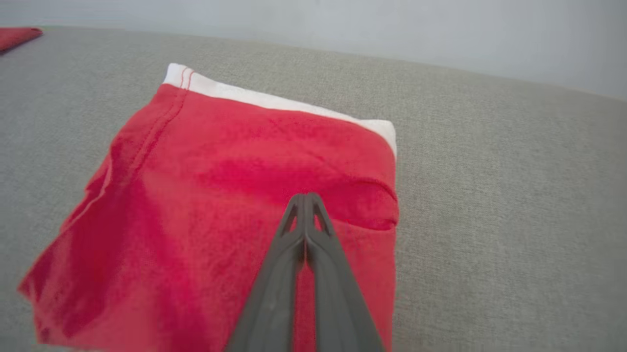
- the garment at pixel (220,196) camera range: 12.7 cm
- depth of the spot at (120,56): 25.6 cm
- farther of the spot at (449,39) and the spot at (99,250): The spot at (449,39)
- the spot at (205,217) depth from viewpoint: 12.2 cm
